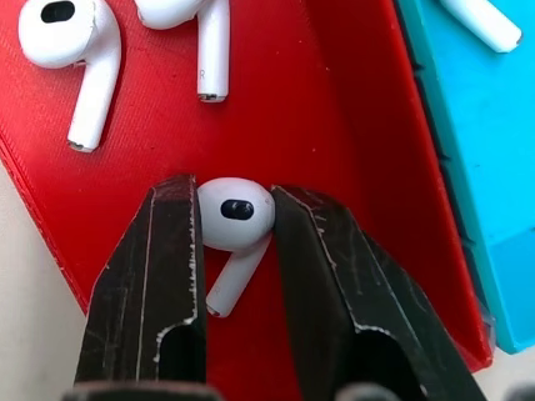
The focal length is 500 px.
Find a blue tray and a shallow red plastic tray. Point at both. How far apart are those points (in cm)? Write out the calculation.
Blue tray: pixel (519, 118), depth ≈ 11.3 cm
Shallow red plastic tray: pixel (321, 114), depth ≈ 10.6 cm
Offset across the image ≈ 4.8 cm
Depth offset = 11.3 − 10.6 = 0.7 cm
Straight-line distance = √(offset across the image² + depth offset²) = √(4.8² + 0.7²) = 4.9 cm
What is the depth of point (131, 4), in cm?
9.7
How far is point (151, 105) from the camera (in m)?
0.101
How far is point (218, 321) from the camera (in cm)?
11.4
